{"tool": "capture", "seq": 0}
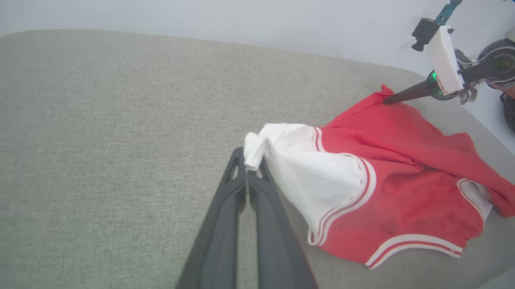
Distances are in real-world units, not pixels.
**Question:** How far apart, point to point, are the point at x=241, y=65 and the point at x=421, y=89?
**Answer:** Around 29.6 centimetres.

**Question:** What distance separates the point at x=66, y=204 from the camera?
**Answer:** Around 16.7 centimetres.

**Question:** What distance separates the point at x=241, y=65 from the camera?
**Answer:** Around 36.8 centimetres.

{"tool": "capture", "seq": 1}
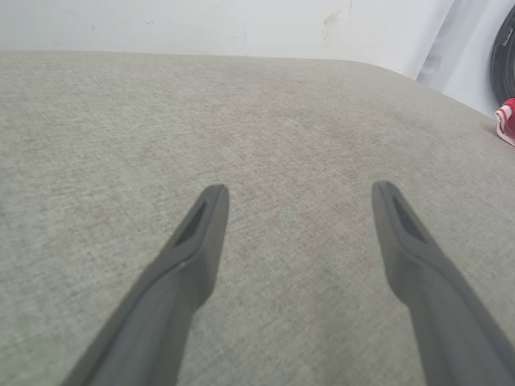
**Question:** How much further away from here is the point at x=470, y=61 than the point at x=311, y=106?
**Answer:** Around 69.6 centimetres.

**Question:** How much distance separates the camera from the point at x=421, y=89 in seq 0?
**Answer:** Around 29.8 centimetres.

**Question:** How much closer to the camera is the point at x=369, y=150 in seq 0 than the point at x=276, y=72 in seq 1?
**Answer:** 5.6 centimetres.

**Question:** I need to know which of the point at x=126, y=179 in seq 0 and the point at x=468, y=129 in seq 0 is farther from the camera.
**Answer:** The point at x=468, y=129 in seq 0.

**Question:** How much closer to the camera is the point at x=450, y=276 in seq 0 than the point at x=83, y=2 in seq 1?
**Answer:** 22.5 centimetres.

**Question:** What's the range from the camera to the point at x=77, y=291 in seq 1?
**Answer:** Around 12.1 centimetres.

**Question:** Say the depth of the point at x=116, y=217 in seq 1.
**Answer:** Around 14.5 centimetres.

